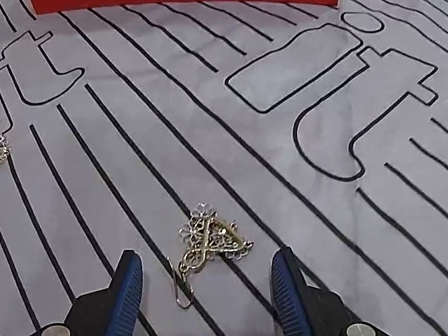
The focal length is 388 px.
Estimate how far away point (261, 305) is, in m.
0.123
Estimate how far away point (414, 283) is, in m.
0.117
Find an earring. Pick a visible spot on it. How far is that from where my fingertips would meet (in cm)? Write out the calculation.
Where the fingertips would meet: pixel (209, 273), depth ≈ 12.9 cm
Earring: pixel (211, 240), depth ≈ 14.0 cm
Forward = object depth − fingertip depth = 14.0 − 12.9 = 1.1 cm
Right of the fingertips ≈ 0.1 cm
Down from the fingertips ≈ -0.9 cm
Distance = √(forward² + right² + down²) = √(1.1² + 0.1² + (-0.9)²) = 1.4 cm
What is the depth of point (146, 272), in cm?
13.7
